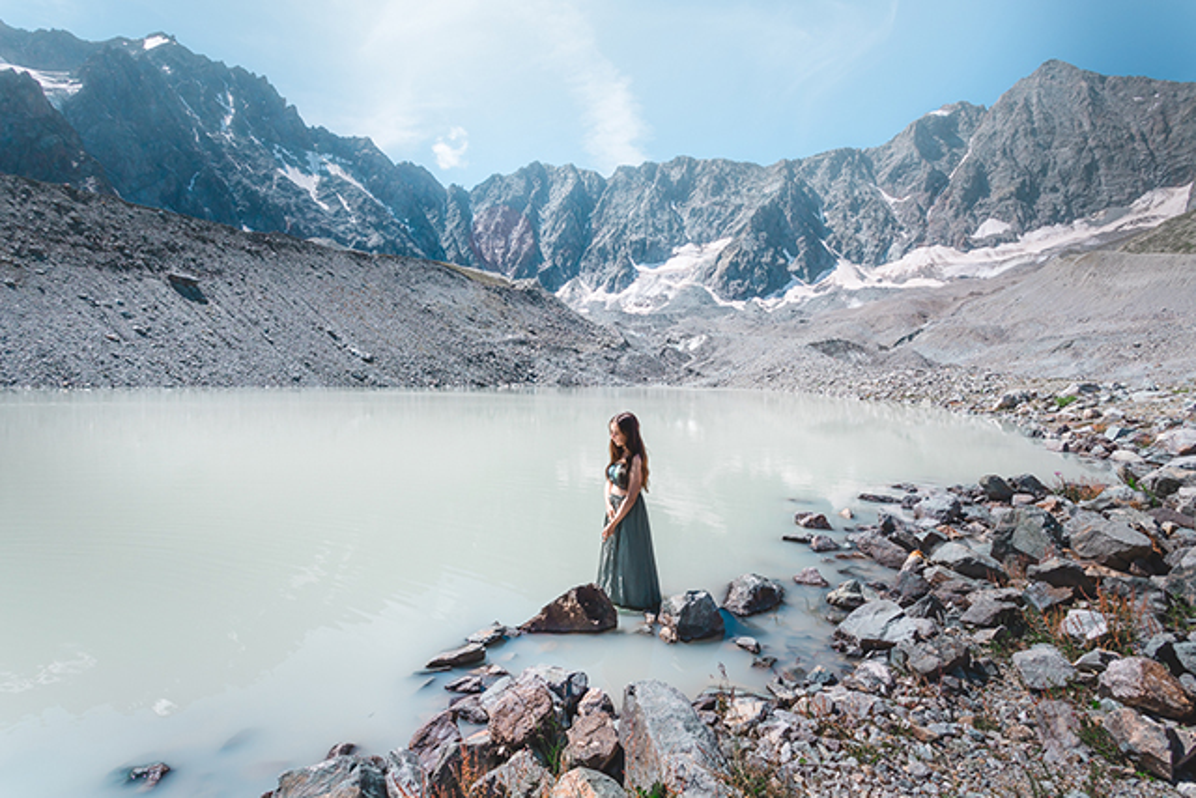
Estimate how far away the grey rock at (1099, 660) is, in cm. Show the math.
Edge pixels: (1073, 665), (1120, 656)
True span ≈ 35.0 cm
Span in pixels = √((1120 - 1073)² + (665 - 656)²) = 48 px
Focal length ≈ 570 px
Distance = focal length × true span / span in pixels = 570 × 35.0 / 48 = 415.6 cm
